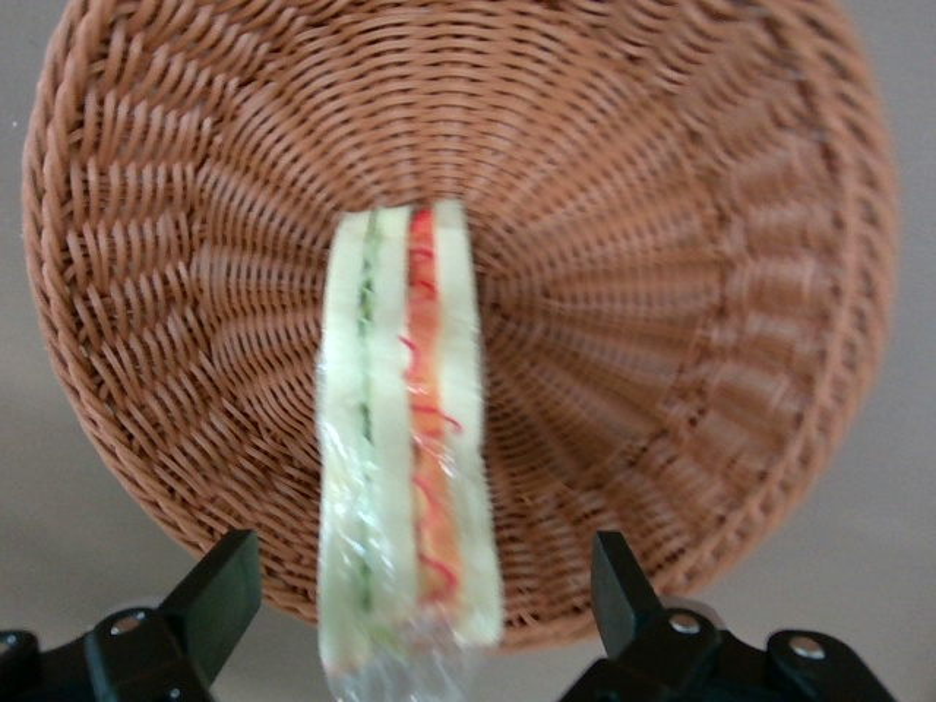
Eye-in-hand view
<question>Is 5 cm forward too far, in the sense that the gripper's fingertips would go past the basket at x=688, y=293? (yes/no)</question>
<answer>no</answer>
<question>Are the jaws located right of the basket at x=688, y=293 in this frame? (yes/no)</question>
<answer>no</answer>
<question>Direction in the image for moving the basket at x=688, y=293 to the sandwich? Answer up or down.</question>
<answer>down</answer>
<question>which direction does the basket at x=688, y=293 need to be dragged to reach the sandwich, right or left?</question>
<answer>left</answer>
